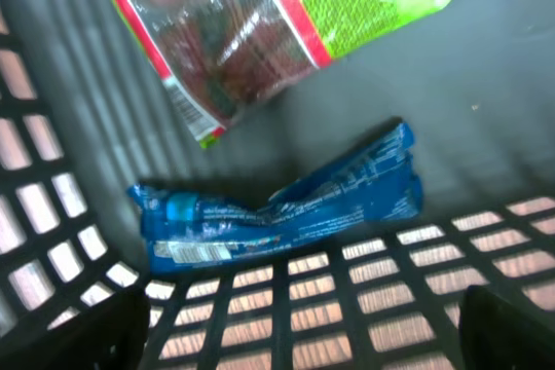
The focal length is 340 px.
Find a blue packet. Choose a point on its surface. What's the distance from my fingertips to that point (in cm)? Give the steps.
Where the fingertips would meet: pixel (296, 304), depth: about 9.5 cm
Blue packet: pixel (202, 231), depth: about 19.2 cm
Forward = object depth - fingertip depth = 19.2 - 9.5 = 9.7 cm
Right of the fingertips: about -5.4 cm
Down from the fingertips: about -0.7 cm
Straight-line distance = sqrt(forward^2 + right^2 + down^2) = sqrt(9.7^2 + (-5.4)^2 + (-0.7)^2) = 11.1 cm
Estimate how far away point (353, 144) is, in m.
0.217
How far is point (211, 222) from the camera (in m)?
0.190
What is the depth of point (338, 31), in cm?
16.5
